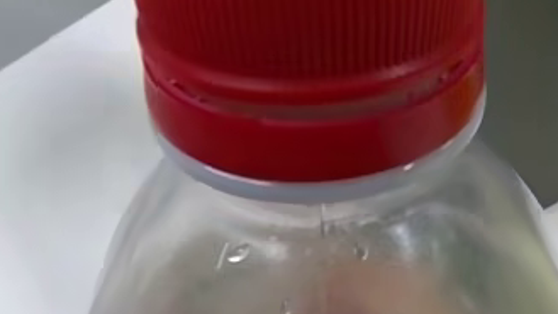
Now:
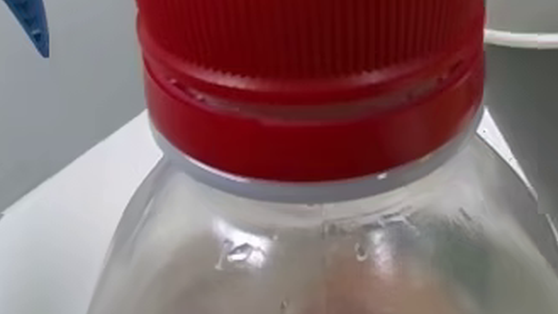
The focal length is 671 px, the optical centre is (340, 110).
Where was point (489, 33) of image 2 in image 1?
out of view
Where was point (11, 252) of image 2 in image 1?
out of view
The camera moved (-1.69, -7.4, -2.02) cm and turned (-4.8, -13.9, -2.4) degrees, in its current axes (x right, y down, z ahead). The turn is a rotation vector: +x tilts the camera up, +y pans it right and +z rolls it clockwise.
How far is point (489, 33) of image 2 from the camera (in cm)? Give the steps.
Same point in image 1: out of view, so can't triangulate
Estimated depth ≈ 27.3 cm
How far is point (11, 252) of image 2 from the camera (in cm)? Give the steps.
Same point in image 1: out of view, so can't triangulate
Estimated depth ≈ 74.7 cm
